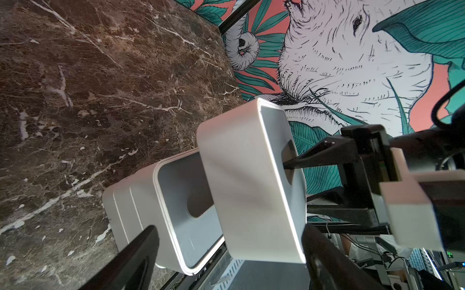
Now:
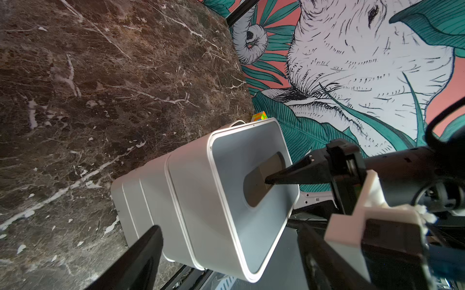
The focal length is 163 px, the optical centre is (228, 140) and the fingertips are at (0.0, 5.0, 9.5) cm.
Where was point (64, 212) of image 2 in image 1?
[54, 221]
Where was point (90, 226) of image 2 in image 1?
[81, 235]
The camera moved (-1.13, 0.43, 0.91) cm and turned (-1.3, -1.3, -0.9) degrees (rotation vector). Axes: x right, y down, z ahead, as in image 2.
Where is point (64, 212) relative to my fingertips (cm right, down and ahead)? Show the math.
Same point in image 1: (54, 221)
Lens distortion: small
Corrected for the turn = (54, 221) rotated by (1.3, 1.3, 0.9) degrees = (62, 212)
Parallax in x = 62 - 64 = -2 px, too small to triangulate
Depth by eye ≈ 22.4 cm
Right of the camera ≈ -22.6 cm
Down from the camera ≈ 9.2 cm
Offset = (right, down, depth) - fingertips = (-22.6, 9.2, 22.4) - (0.0, 5.0, 9.5) = (-22.6, 4.2, 12.9) cm
Between the fingers? no
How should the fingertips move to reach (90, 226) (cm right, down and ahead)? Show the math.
Same point in image 1: (81, 235)
Lens distortion: small
Corrected for the turn = (81, 235) rotated by (1.3, 1.3, 0.9) degrees = (88, 226)
Parallax in x = 88 - 90 = -2 px, too small to triangulate
Depth by eye ≈ 24.0 cm
Right of the camera ≈ -20.3 cm
Down from the camera ≈ 11.9 cm
Offset = (right, down, depth) - fingertips = (-20.3, 11.9, 24.0) - (0.0, 5.0, 9.5) = (-20.3, 6.9, 14.5) cm
Between the fingers? no
